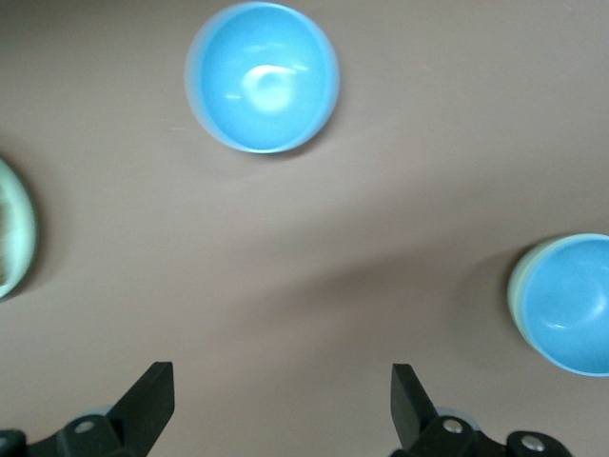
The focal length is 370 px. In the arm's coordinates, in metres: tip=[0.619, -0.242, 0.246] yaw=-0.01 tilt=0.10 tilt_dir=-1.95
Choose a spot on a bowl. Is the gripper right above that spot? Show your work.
Bowl: pixel (559, 283)
Going straight down, the gripper lands at: (306, 246)
Error right in the image ≈ 0.281 m
Error up in the image ≈ -0.043 m
Image right, in the arm's axes = (cos(yaw), sin(yaw)) = (cos(-0.01), sin(-0.01)) = (1.000, -0.010)
Image up, in the arm's axes = (-sin(yaw), cos(yaw)) = (0.010, 1.000)
Move = error right × image right + error up × image up = 0.281 × (1.000, -0.010) + (-0.043) × (0.010, 1.000) = (0.281, -0.046) m
New position = tip + move = (0.619, -0.242) + (0.281, -0.046) = (0.900, -0.288) m
Length of the move = √(0.281² + (-0.046)²) = 0.285 m
Lined up (within 0.02 m)? 0.285 ≥ 0.02, so no
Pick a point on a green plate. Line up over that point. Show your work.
Green plate: pixel (17, 218)
Going straight down, the gripper lands at: (306, 246)
Error right in the image ≈ -0.329 m
Error up in the image ≈ 0.038 m
Image right, in the arm's axes = (cos(yaw), sin(yaw)) = (cos(-0.01), sin(-0.01)) = (1.000, -0.010)
Image up, in the arm's axes = (-sin(yaw), cos(yaw)) = (0.010, 1.000)
Move = error right × image right + error up × image up = -0.329 × (1.000, -0.010) + 0.038 × (0.010, 1.000) = (-0.329, 0.041) m
New position = tip + move = (0.619, -0.242) + (-0.329, 0.041) = (0.290, -0.201) m
Length of the move = √((-0.329)² + 0.041²) = 0.332 m
Lined up already (within 0.02 m)? 0.332 ≥ 0.02, so no
